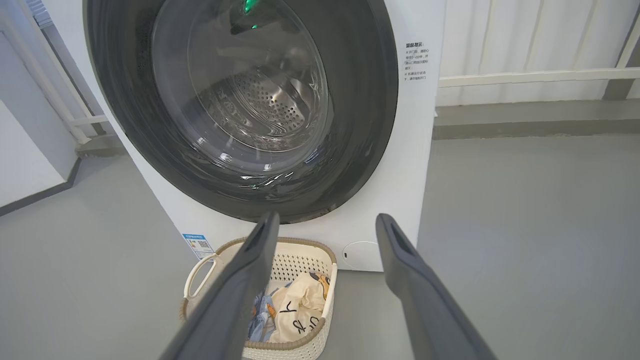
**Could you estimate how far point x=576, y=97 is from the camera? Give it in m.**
1.075 m.

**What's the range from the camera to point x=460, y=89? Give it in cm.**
114.2 cm.

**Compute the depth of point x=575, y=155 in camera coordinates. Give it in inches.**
33.3 in.

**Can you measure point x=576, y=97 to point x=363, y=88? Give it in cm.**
139.3 cm.

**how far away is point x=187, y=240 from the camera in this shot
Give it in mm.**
634 mm.

